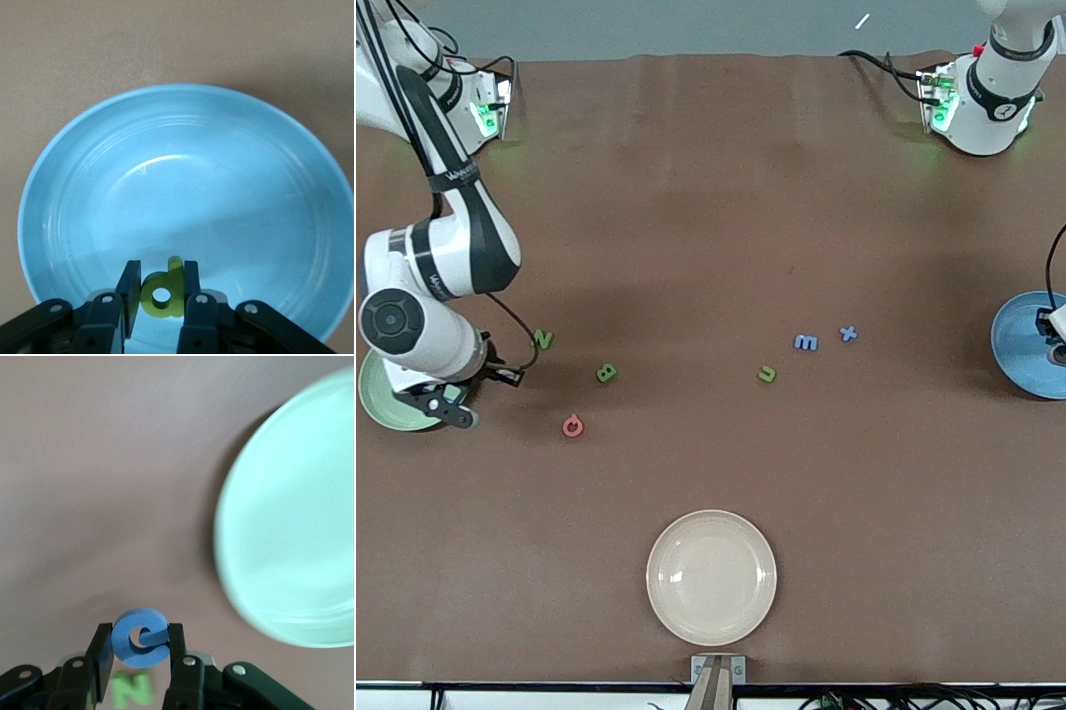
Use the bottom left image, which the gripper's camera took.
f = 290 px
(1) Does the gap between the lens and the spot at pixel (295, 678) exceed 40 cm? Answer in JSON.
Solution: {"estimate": false}
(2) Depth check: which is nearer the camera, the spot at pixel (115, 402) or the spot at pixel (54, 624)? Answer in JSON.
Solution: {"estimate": "spot at pixel (115, 402)"}
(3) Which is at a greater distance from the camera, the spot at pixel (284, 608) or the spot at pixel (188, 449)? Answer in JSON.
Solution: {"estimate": "spot at pixel (284, 608)"}
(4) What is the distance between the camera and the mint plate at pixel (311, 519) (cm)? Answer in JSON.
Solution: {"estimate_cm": 23}
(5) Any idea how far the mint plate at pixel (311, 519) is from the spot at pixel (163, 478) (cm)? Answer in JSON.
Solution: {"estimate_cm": 12}
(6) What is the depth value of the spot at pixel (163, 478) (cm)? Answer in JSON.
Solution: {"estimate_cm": 20}
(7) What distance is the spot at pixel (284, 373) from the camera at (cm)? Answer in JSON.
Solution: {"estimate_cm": 20}
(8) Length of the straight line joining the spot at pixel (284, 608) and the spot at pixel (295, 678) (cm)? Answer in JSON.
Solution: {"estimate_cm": 8}
